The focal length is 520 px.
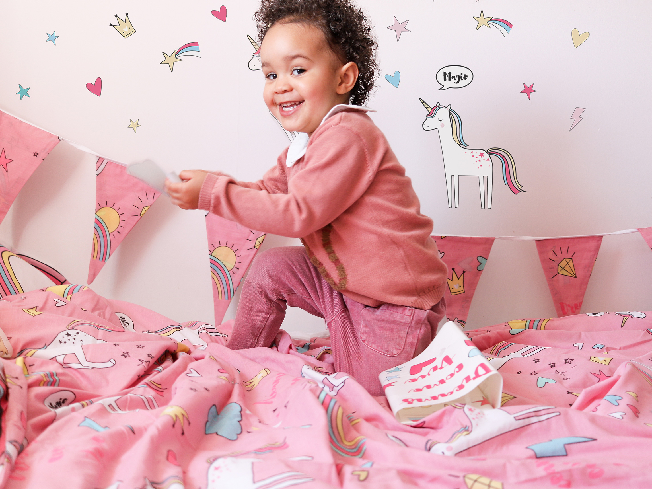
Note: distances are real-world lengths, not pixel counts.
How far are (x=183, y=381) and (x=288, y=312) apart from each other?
0.84 metres

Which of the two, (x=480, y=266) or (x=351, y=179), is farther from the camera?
(x=480, y=266)

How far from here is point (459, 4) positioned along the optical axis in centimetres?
150

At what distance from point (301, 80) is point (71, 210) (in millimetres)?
975

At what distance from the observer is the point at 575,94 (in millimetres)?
1500

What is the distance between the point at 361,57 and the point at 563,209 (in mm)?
779

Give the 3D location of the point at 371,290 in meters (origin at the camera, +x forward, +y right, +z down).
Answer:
(1.04, 0.09, 0.09)

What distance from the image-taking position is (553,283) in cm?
151

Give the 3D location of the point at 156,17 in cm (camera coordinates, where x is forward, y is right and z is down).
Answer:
(156, -51, -68)

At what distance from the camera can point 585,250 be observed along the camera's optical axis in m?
1.49

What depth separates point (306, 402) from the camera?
78 centimetres

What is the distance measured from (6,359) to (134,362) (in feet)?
0.76

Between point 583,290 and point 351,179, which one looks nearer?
point 351,179

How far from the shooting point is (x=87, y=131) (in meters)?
1.61

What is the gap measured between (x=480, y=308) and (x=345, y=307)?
666mm

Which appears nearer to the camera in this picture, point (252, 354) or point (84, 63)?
point (252, 354)

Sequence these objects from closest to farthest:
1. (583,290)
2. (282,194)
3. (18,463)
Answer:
(18,463) → (282,194) → (583,290)

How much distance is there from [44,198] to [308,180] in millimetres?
1106

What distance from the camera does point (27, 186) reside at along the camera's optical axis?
1655 millimetres

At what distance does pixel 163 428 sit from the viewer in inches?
25.5

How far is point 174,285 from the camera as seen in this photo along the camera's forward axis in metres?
1.68

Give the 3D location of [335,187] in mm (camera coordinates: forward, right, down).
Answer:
(974, 18, -107)

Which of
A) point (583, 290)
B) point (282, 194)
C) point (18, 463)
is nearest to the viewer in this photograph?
point (18, 463)
